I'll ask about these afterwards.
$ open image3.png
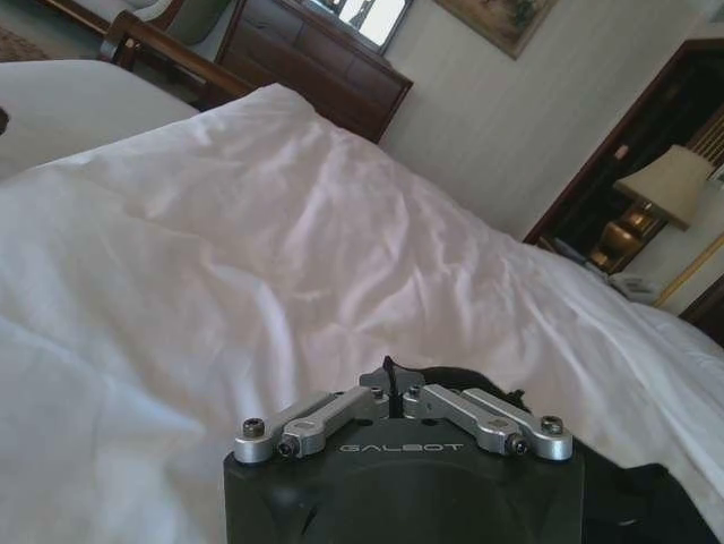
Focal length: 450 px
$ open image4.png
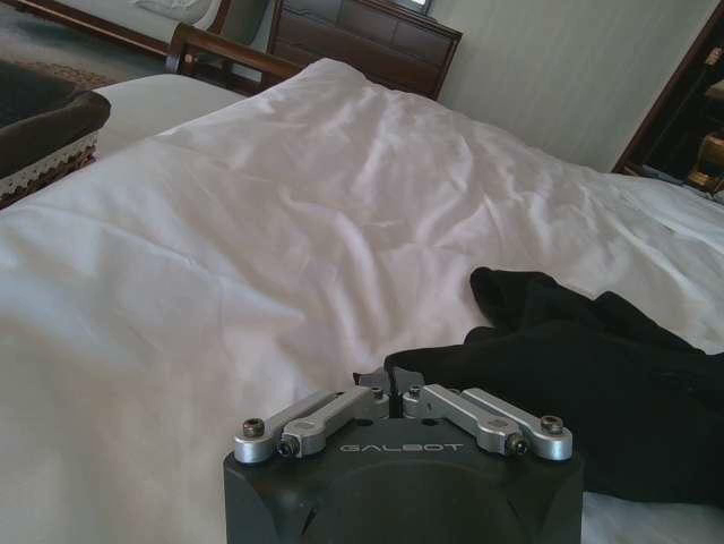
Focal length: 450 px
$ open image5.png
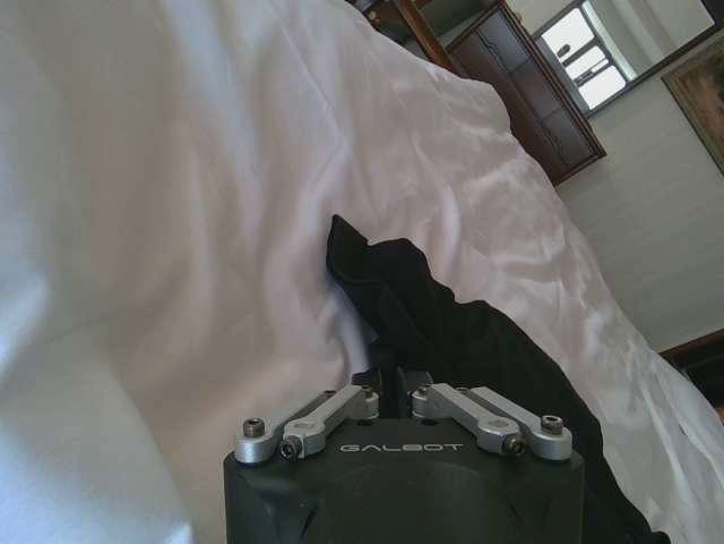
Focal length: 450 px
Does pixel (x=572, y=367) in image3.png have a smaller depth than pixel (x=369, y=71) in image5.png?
no
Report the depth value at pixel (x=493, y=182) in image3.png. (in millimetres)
approx. 3573 millimetres
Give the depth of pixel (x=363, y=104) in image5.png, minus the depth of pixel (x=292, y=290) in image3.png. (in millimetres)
-149 millimetres
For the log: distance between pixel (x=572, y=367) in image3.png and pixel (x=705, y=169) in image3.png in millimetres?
approx. 2014 millimetres
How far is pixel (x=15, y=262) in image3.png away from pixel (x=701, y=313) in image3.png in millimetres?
approx. 2474 millimetres
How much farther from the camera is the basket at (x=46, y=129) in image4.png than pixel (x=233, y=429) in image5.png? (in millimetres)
234 millimetres
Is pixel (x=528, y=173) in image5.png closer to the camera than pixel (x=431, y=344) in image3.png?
no
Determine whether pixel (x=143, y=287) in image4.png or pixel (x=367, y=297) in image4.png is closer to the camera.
pixel (x=143, y=287) in image4.png
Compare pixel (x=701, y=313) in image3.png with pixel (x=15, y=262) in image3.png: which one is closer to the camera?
pixel (x=15, y=262) in image3.png
